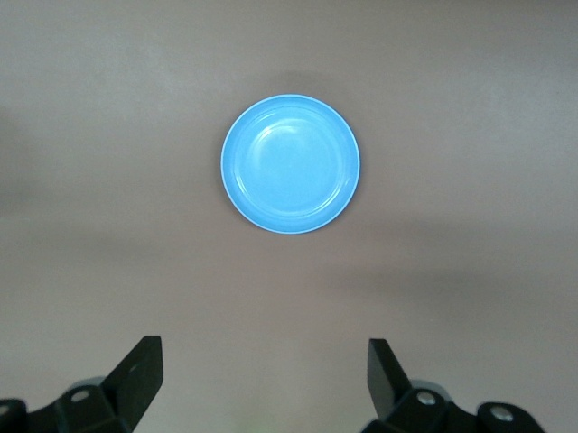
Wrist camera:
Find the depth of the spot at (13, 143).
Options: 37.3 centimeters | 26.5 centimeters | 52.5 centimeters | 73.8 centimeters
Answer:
52.5 centimeters
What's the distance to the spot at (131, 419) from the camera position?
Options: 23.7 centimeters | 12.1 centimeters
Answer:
12.1 centimeters
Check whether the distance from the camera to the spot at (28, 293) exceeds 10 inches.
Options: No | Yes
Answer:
Yes
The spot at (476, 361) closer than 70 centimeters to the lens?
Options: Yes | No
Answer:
Yes
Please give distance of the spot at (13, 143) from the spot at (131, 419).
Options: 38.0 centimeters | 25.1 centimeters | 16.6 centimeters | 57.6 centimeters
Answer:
57.6 centimeters
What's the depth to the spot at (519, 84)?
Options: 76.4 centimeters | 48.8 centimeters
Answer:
48.8 centimeters
